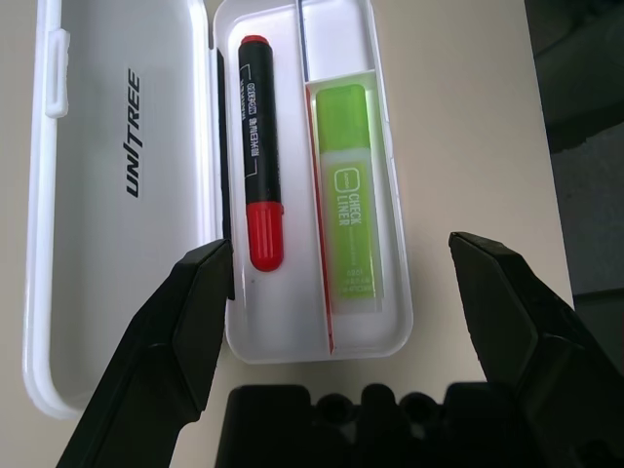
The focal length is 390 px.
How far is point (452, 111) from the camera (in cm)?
19.0
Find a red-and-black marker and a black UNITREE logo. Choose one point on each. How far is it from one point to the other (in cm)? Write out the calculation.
Red-and-black marker: pixel (265, 210), depth ≈ 18.2 cm
Black UNITREE logo: pixel (133, 145), depth ≈ 14.9 cm
Difference in the image plane ≈ 5.3 cm
Depth difference = 18.2 - 14.9 = 3.3 cm
Distance = √(difference in the image plane² + depth difference²) = √(5.3² + 3.3²) = 6.2 cm
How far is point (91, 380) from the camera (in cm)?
11.5
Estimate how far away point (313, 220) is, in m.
0.188
